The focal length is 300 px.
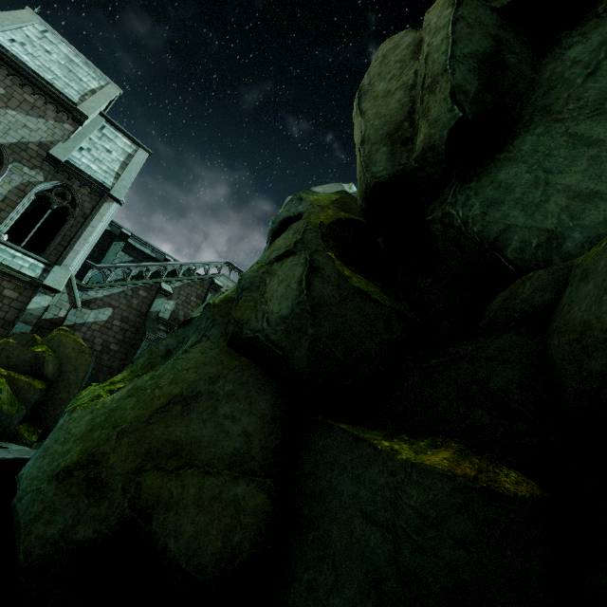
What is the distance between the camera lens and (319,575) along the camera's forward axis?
3139 millimetres

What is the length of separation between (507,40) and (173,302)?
20.2 metres

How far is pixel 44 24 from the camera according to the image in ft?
60.6

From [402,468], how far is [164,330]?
1880cm

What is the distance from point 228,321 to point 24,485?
368 centimetres

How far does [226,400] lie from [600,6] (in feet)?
30.7

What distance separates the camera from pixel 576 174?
13.1 feet

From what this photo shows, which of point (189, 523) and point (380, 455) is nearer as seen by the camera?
point (380, 455)

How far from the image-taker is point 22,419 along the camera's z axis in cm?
1049

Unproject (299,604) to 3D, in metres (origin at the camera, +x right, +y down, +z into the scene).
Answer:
(-0.04, 3.14, 3.16)

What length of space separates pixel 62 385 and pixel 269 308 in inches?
459

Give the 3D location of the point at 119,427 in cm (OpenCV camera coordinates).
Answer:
(-268, 181, 443)

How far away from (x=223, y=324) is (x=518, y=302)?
4838 mm

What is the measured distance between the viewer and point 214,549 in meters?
3.48

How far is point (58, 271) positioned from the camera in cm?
1527

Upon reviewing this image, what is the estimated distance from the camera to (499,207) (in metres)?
4.34

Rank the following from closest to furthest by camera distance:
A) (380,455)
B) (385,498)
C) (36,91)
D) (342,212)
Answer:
(385,498), (380,455), (342,212), (36,91)

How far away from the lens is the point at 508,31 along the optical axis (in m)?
5.53

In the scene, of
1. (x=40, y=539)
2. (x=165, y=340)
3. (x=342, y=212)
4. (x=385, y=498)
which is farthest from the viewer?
(x=342, y=212)

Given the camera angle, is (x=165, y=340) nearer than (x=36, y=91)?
Yes

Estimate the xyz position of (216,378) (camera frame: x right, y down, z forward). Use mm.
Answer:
(-1464, 1272, 5121)

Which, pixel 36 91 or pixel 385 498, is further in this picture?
pixel 36 91

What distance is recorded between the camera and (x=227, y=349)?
220 inches
